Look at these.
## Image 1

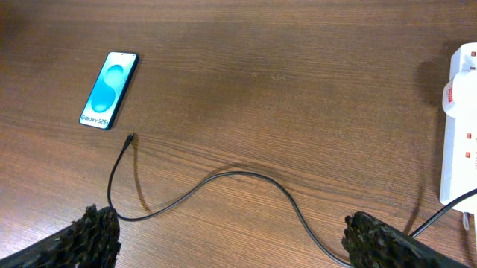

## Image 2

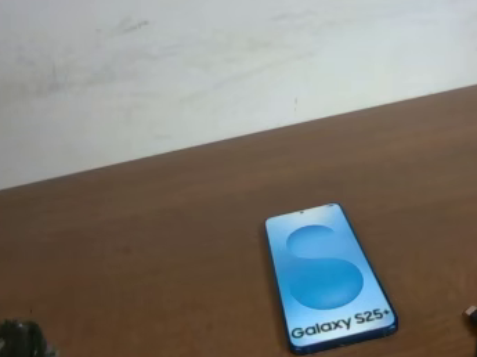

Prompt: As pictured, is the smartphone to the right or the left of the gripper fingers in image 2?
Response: right

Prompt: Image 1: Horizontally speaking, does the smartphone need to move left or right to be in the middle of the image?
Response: right

